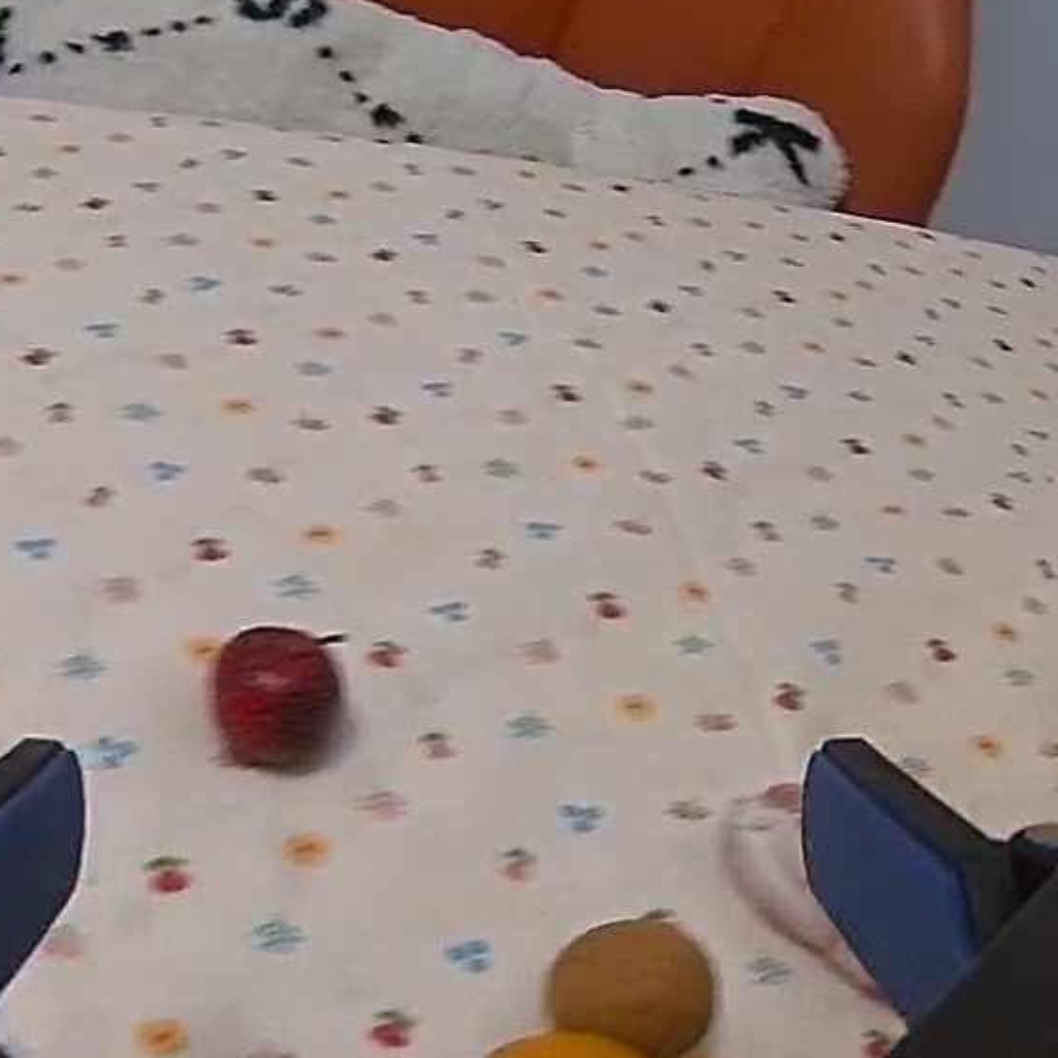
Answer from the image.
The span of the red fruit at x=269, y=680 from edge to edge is 0.023 m.
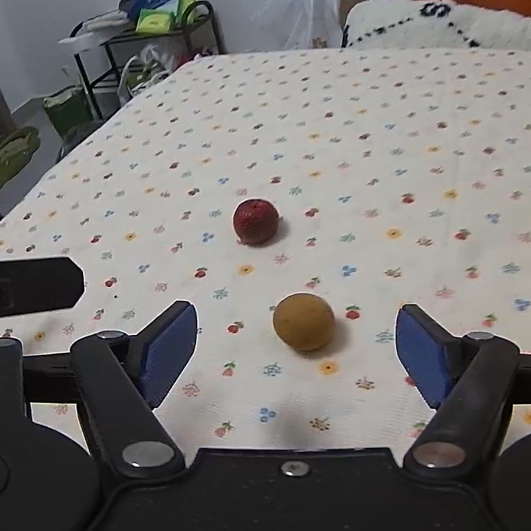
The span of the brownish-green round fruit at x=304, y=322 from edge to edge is 0.025 m.
